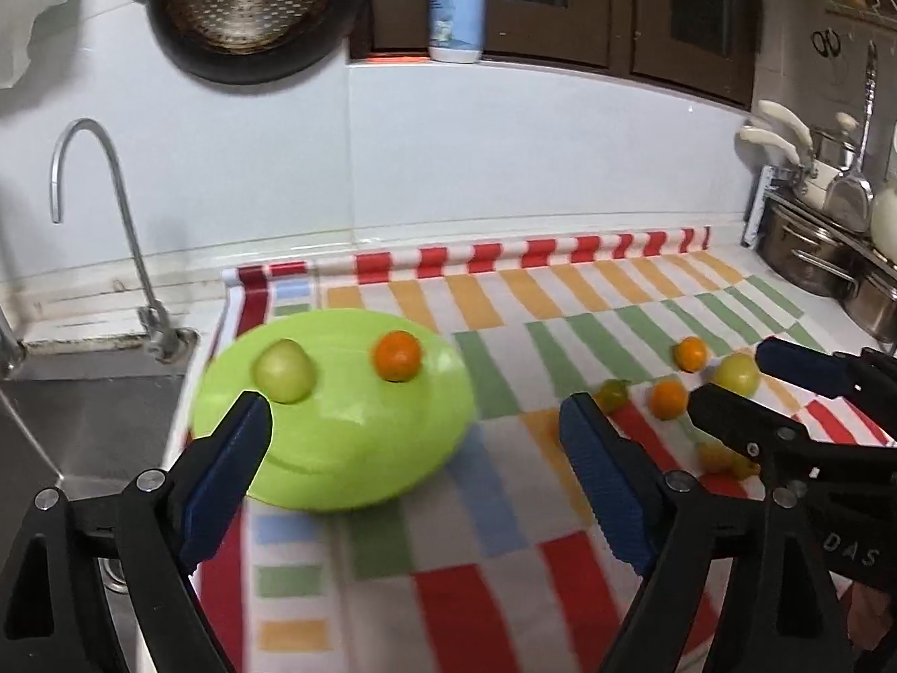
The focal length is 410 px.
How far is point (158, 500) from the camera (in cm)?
6.3
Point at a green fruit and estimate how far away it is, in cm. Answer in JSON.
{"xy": [286, 371], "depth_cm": 29.6}
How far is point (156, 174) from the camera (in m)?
0.385
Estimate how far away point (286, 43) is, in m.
0.320
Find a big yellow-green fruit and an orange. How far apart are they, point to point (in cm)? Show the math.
Big yellow-green fruit: pixel (737, 374), depth ≈ 28.0 cm
Orange: pixel (397, 355), depth ≈ 32.5 cm
Offset across the image ≈ 30.3 cm
Depth offset = 32.5 - 28.0 = 4.5 cm
Total distance = √(offset across the image² + depth offset²) = √(30.3² + 4.5²) = 30.6 cm
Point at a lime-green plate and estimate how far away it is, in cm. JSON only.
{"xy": [346, 455], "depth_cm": 27.1}
